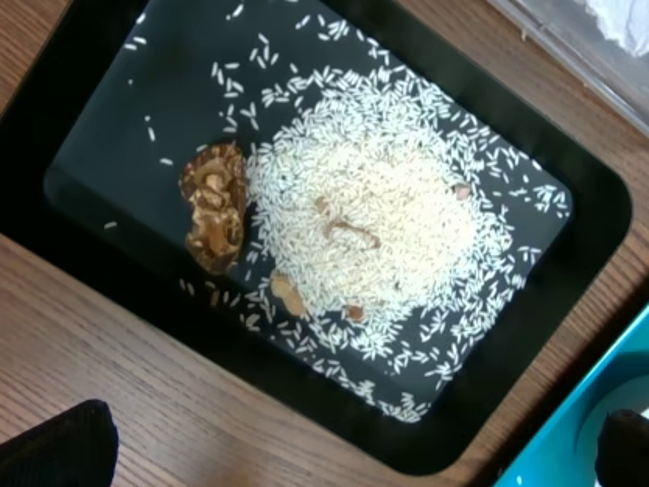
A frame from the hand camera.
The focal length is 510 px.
the spot at 111,313 range from camera	11.2 inches
the spot at 624,436 depth estimate	3.3 inches
est. distance the spot at 475,372 to the spot at 55,173	9.8 inches
